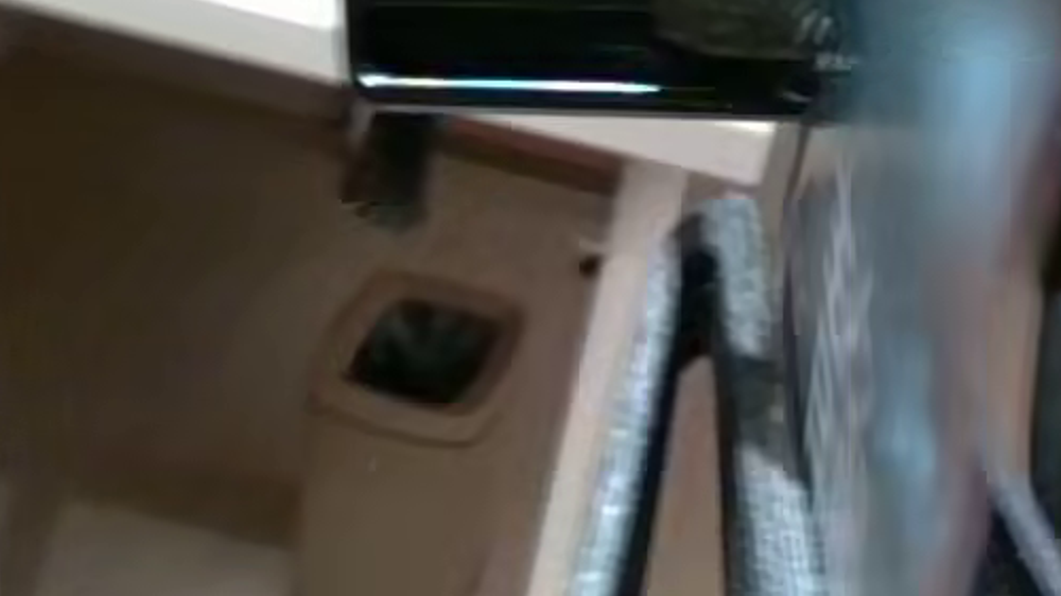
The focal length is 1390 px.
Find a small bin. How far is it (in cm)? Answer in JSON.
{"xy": [397, 503], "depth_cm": 122.8}
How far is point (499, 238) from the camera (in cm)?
196.6
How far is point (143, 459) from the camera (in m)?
1.452
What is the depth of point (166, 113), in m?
2.034
